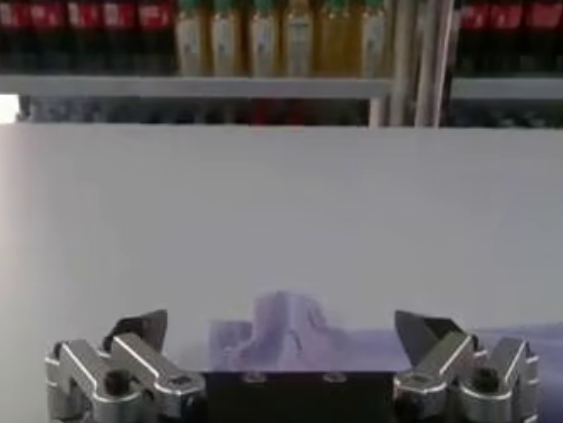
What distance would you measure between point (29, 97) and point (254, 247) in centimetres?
126.9

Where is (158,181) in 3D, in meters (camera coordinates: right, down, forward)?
(-0.106, -0.026, 0.474)

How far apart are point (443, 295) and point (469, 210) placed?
0.392 feet

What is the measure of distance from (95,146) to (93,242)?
189mm

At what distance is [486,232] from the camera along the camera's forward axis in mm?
410

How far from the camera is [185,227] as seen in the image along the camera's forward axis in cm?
40.4

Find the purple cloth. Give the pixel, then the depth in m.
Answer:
[291, 325], 0.301 m

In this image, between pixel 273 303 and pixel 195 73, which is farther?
pixel 195 73

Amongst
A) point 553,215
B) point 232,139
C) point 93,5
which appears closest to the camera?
point 553,215

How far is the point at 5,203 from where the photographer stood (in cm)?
43.1

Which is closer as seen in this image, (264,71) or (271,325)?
(271,325)

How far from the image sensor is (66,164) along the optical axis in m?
0.502

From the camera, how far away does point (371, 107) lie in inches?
53.17

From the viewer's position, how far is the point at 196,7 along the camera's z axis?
3.484ft

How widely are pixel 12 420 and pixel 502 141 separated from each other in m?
0.507

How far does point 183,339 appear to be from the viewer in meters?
0.299

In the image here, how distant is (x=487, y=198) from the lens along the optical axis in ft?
1.504

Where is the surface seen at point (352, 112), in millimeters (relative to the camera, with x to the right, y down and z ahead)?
(170, -241, 1359)
